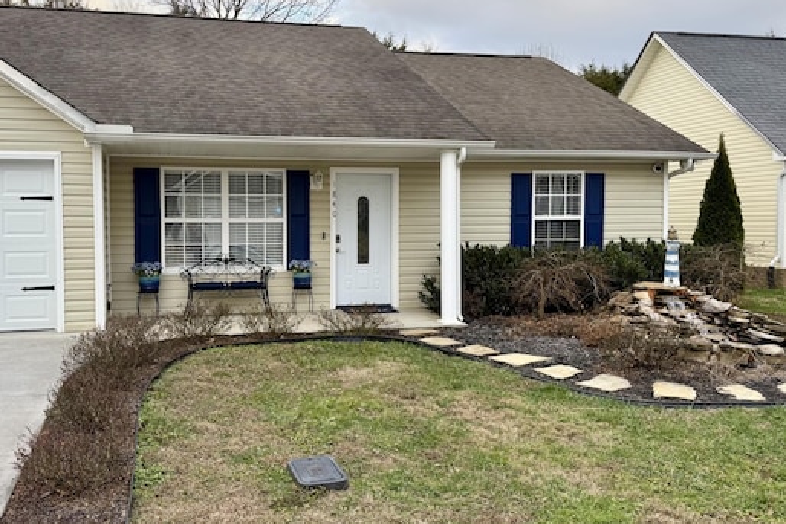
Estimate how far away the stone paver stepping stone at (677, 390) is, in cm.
568.4
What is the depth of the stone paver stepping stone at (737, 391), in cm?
571.1
